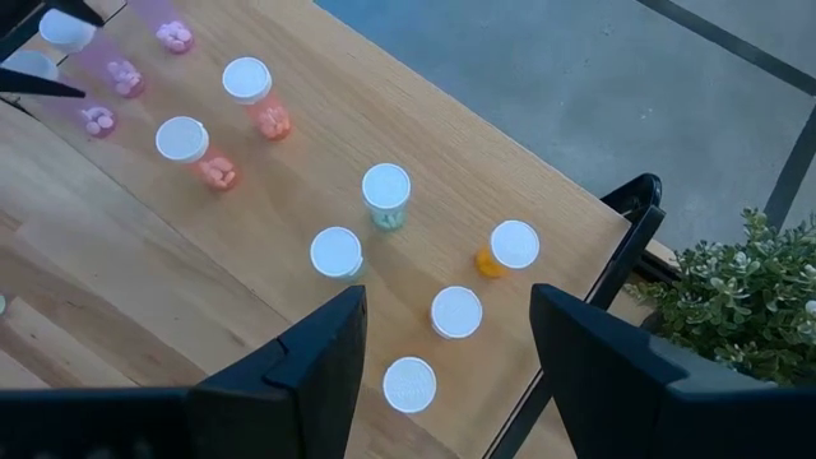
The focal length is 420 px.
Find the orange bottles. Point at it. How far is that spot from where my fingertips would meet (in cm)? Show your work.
Where the fingertips would meet: pixel (455, 301), depth ≈ 10.9 cm
Orange bottles: pixel (455, 313), depth ≈ 21.3 cm
Ahead = object depth - fingertip depth = 21.3 - 10.9 = 10.4 cm
Right of the fingertips ≈ 1.0 cm
Down from the fingertips ≈ 2.4 cm
Total distance = √(ahead² + right² + down²) = √(10.4² + 1.0² + 2.4²) = 10.7 cm
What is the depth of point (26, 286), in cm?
39.8
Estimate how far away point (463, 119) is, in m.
0.302
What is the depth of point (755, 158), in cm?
145.0
